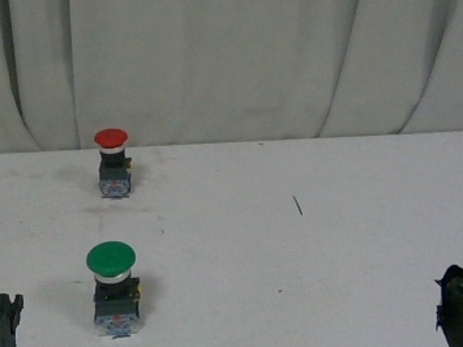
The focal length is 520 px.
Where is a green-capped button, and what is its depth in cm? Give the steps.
Location: (111, 257)
Opposite edges: (86, 259), (134, 259)
Apparent span = 134 - 86 = 48 px
Physical span: about 3.8 cm
Distance from the camera = focal length * physical span / apparent span = 520 * 3.8 / 48 = 41.2 cm
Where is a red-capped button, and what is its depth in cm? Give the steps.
Location: (111, 137)
Opposite edges: (94, 138), (127, 138)
Apparent span = 127 - 94 = 33 px
Physical span: about 3.7 cm
Distance from the camera = focal length * physical span / apparent span = 520 * 3.7 / 33 = 58.3 cm
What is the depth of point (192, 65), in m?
0.65
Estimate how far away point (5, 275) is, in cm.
50.6
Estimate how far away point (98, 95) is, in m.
0.67
